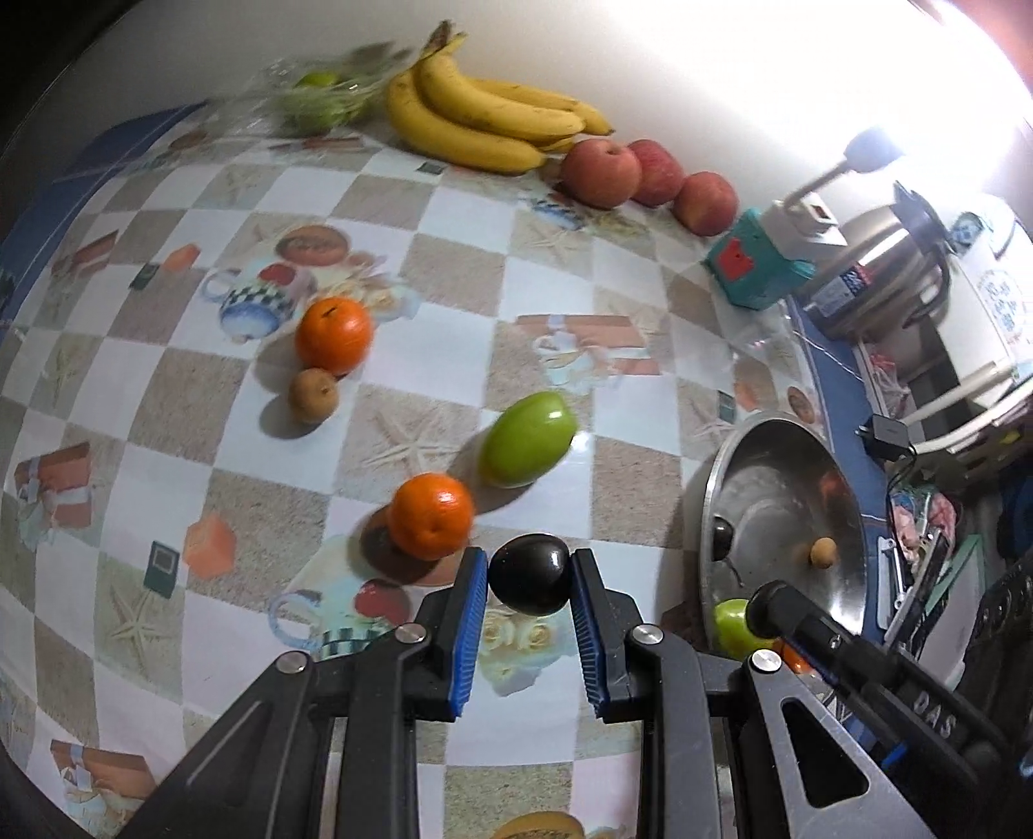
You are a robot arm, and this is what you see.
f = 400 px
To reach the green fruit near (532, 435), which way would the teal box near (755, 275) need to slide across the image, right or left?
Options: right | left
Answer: left
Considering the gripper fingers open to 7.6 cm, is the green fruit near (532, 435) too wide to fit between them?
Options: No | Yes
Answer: No
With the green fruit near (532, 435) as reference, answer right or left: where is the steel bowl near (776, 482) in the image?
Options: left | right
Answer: right
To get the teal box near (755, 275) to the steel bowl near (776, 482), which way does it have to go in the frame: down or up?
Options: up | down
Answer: down
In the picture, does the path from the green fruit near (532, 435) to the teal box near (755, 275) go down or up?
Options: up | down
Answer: up
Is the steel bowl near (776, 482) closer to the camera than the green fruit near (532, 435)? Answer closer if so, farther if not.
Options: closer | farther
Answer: farther
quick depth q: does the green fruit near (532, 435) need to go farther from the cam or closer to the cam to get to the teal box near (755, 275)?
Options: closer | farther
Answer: farther
